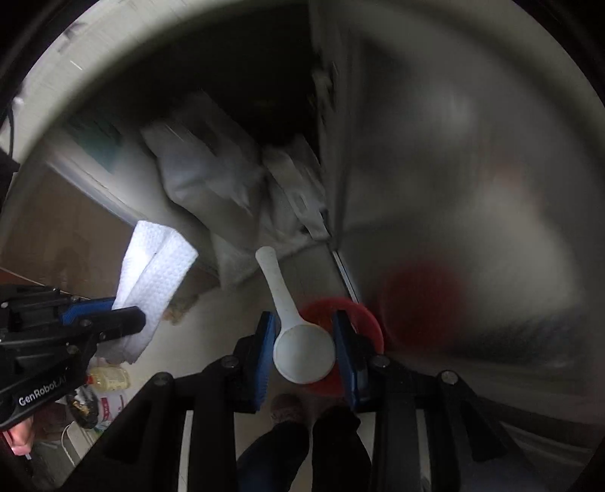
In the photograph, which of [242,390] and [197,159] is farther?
[197,159]

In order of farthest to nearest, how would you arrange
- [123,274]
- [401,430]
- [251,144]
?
[251,144] → [123,274] → [401,430]

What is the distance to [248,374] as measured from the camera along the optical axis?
0.073 m

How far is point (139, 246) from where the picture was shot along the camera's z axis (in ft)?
0.512

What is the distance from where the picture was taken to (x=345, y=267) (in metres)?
0.670

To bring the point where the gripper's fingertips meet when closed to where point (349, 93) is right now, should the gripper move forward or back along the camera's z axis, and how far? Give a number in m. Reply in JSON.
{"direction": "forward", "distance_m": 0.048}

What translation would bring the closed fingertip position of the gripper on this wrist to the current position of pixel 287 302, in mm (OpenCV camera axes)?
(-11, -10, 1)

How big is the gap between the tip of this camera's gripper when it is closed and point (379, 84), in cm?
17.4

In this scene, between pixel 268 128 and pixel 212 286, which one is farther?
pixel 212 286

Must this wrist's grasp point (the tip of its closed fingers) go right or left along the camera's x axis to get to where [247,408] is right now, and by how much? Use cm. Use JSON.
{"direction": "left", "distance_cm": 2.0}

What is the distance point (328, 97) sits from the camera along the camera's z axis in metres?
0.223

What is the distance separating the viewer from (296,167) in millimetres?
463

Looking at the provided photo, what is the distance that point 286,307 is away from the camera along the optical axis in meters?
0.128

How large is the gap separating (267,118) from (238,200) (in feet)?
0.598

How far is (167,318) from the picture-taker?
0.756m

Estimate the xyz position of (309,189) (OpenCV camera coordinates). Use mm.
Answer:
(9, -157, 521)

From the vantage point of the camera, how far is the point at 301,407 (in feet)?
2.082

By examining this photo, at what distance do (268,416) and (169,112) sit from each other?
2.854 ft

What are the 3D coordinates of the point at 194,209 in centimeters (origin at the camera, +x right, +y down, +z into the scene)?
(-23.0, -9.8, 42.9)

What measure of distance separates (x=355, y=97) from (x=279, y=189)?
0.398 metres

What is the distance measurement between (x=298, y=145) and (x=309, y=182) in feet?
0.293

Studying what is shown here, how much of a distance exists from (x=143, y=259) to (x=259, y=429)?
2.465ft

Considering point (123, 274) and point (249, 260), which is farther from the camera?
point (249, 260)

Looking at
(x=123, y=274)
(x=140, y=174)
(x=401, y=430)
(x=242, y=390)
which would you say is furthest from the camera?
(x=140, y=174)

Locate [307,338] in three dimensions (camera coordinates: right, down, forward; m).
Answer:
(0.002, 0.044, 0.119)

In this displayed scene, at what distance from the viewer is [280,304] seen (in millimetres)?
129

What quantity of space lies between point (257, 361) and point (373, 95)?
0.198 metres
